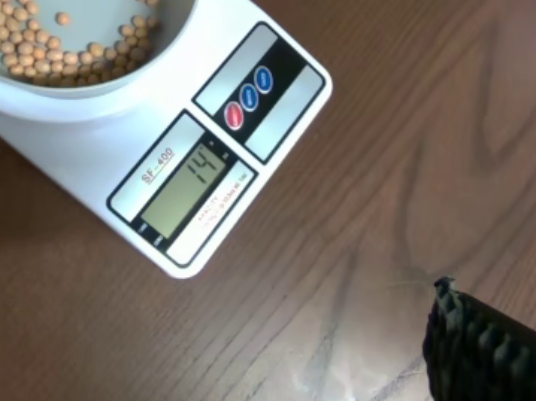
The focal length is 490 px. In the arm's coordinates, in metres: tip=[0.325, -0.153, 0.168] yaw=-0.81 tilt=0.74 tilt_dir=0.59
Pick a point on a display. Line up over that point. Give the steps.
Display: pixel (200, 170)
Spot straight below the gripper: (147, 294)
Offset right in the image ≈ 0.025 m
Offset up in the image ≈ 0.066 m
Image right, in the arm's axes = (cos(yaw), sin(yaw)) = (cos(-0.81), sin(-0.81)) = (0.689, -0.724)
Image up, in the arm's axes = (-sin(yaw), cos(yaw)) = (0.724, 0.689)
Move = offset right × image right + offset up × image up = 0.025 × (0.689, -0.724) + 0.066 × (0.724, 0.689) = (0.065, 0.027) m
Target = tip + move = (0.325, -0.153) + (0.065, 0.027) = (0.390, -0.126) m
Length of the move = √(0.065² + 0.027²) = 0.070 m
Lined up before the move (within 0.02 m)? 0.070 ≥ 0.02, so no
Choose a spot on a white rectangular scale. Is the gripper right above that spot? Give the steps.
White rectangular scale: pixel (167, 166)
Spot straight below the gripper: (147, 294)
Offset right in the image ≈ 0.007 m
Offset up in the image ≈ 0.067 m
Image right, in the arm's axes = (cos(yaw), sin(yaw)) = (cos(-0.81), sin(-0.81)) = (0.689, -0.724)
Image up, in the arm's axes = (-sin(yaw), cos(yaw)) = (0.724, 0.689)
Move = offset right × image right + offset up × image up = 0.007 × (0.689, -0.724) + 0.067 × (0.724, 0.689) = (0.053, 0.041) m
Target = tip + move = (0.325, -0.153) + (0.053, 0.041) = (0.378, -0.112) m
Length of the move = √(0.053² + 0.041²) = 0.067 m
Lined up (within 0.02 m)? 0.067 ≥ 0.02, so no
